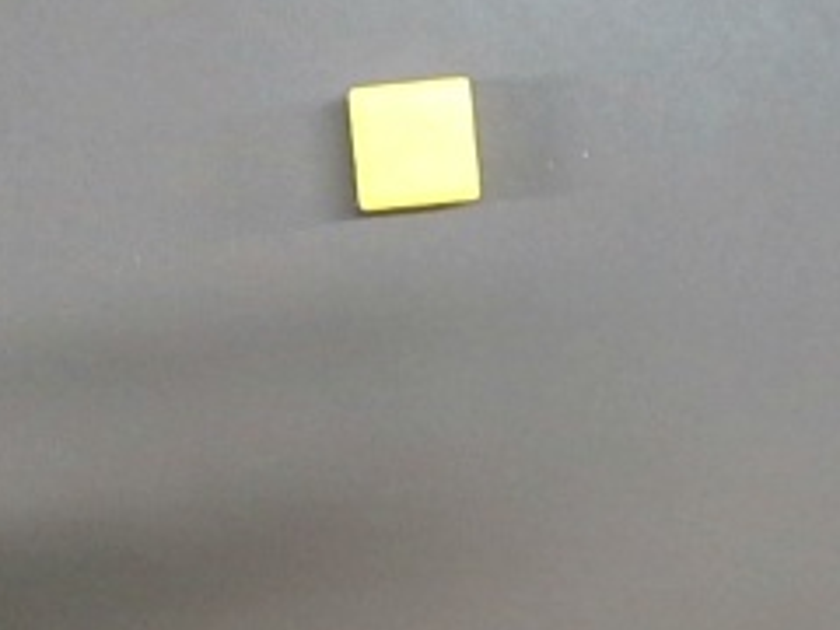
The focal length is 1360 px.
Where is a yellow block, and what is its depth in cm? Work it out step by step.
Pixel: (414, 152)
Edge pixels: (408, 81), (421, 206)
Size in the image = sqrt((421 - 408)**2 + (206 - 81)**2) = 126 px
True size ~ 5.2 cm
Depth = focal length * true size / size in the image = 1360 * 5.2 / 126 = 56.1 cm
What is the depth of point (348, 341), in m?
0.618
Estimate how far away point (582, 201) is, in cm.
60.7
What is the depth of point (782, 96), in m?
0.598
